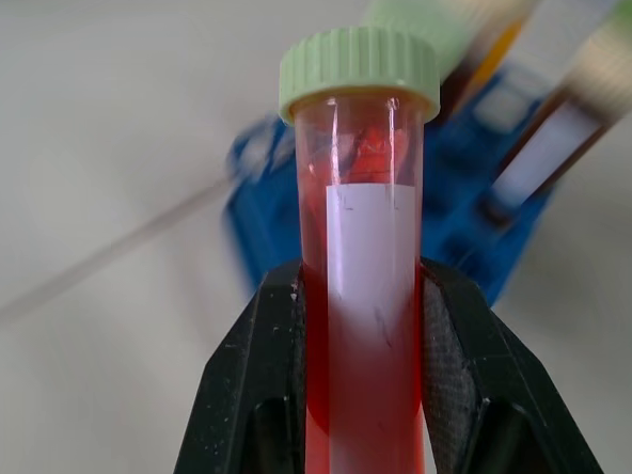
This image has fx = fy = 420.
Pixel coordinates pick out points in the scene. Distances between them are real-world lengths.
**How far does the spot at pixel x=385, y=37 sit from the spot at pixel x=487, y=34? No need to be exact.**
13 centimetres

**Is it the case that the spot at pixel x=373, y=403 is closer to the camera than the spot at pixel x=12, y=330? Reply YES or NO.**
YES

**Is the spot at pixel x=311, y=164 more remote from the camera than the spot at pixel x=487, y=34? Reply YES or NO.**
NO

**How far is the spot at pixel x=236, y=195 away from the spot at pixel x=311, y=164? No need to be exact.**
10 centimetres

